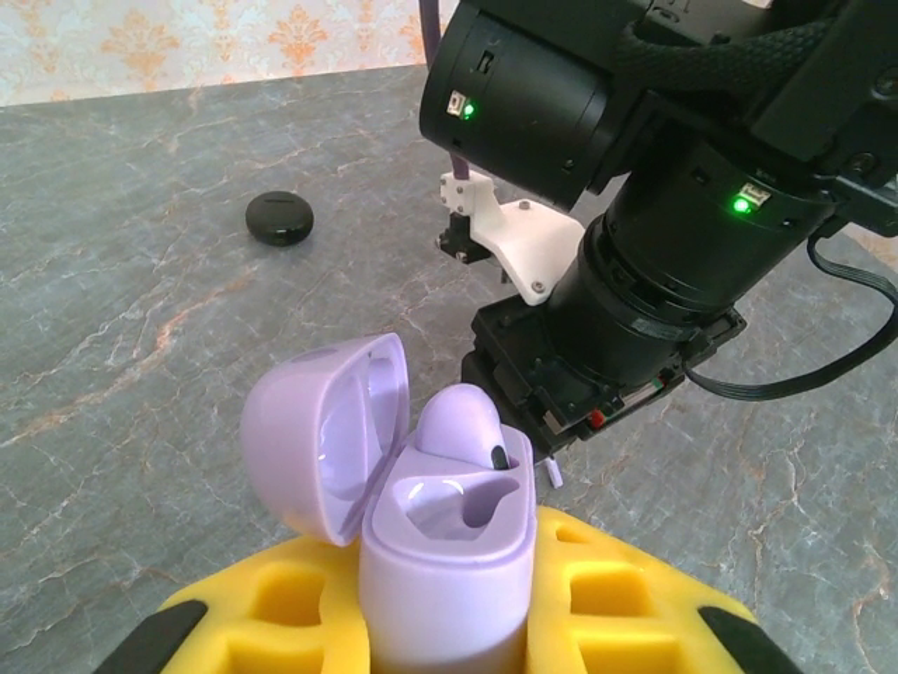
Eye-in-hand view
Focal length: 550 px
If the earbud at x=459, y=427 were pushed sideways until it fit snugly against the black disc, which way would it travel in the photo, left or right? left
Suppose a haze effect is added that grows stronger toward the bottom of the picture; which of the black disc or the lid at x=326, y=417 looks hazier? the lid
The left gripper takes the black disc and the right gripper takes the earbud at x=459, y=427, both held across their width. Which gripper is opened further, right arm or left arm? left arm
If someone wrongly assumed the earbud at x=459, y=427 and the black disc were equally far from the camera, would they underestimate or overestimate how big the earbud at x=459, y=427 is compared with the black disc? overestimate
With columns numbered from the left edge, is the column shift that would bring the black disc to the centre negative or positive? positive
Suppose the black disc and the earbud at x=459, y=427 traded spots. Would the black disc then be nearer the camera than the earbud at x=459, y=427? yes
